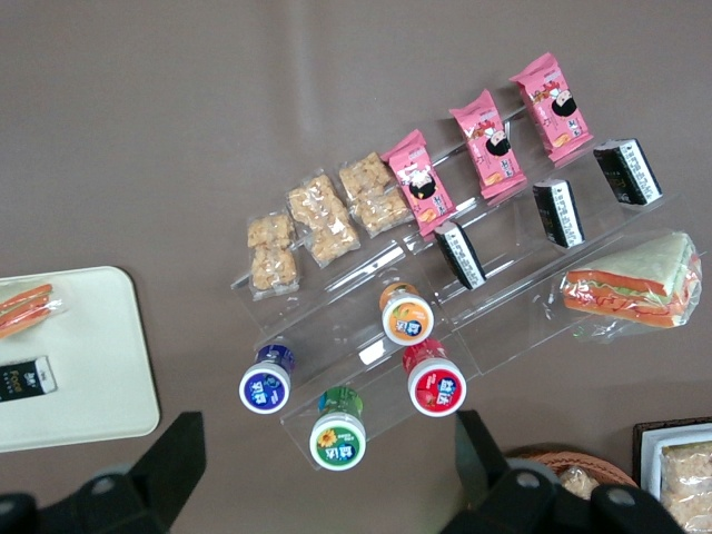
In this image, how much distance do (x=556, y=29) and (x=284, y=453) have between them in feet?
2.40

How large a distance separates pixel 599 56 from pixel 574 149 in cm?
14.9

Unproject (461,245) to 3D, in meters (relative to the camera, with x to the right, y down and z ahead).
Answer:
(0.112, -0.025, 0.479)

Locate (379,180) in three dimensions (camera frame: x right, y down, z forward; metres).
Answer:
(0.025, -0.116, 0.571)

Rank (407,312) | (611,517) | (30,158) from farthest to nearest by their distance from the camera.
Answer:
(30,158) → (407,312) → (611,517)

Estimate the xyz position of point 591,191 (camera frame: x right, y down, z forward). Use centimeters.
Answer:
(32.2, -10.6, 59.5)

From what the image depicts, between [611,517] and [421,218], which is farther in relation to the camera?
[421,218]

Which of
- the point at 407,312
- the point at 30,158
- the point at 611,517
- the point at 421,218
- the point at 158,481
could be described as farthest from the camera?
the point at 30,158

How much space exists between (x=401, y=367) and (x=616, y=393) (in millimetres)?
345

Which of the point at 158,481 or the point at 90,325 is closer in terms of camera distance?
the point at 158,481

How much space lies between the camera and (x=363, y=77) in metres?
0.58

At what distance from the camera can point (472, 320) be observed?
623mm

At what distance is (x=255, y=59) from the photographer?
574 mm

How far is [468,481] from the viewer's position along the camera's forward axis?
0.12 meters

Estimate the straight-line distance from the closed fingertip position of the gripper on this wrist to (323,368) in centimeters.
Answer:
50.2

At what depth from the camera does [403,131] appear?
1.944 ft

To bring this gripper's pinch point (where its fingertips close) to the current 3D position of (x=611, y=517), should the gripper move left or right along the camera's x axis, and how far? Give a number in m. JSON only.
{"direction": "right", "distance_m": 0.059}

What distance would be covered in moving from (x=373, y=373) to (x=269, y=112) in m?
0.40

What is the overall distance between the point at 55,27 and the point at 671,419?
106.1cm

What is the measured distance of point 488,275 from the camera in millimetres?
623

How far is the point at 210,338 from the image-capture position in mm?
639

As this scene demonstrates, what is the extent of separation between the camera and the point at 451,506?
689 mm

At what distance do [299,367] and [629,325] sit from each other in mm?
434

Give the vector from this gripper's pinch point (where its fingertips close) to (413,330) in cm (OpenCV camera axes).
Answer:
(6.8, 1.8, 32.6)

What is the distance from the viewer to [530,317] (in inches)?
25.02

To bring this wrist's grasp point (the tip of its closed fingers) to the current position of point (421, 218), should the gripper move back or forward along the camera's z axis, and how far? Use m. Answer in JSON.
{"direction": "forward", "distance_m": 0.396}

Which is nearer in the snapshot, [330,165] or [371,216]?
[371,216]
